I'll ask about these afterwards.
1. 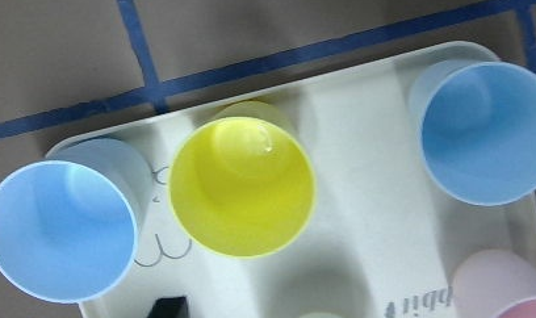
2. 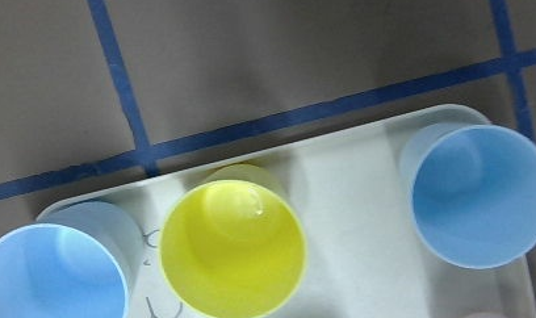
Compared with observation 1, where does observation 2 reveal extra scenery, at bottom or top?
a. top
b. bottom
a. top
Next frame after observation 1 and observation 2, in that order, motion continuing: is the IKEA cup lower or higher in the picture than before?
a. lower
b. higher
a. lower
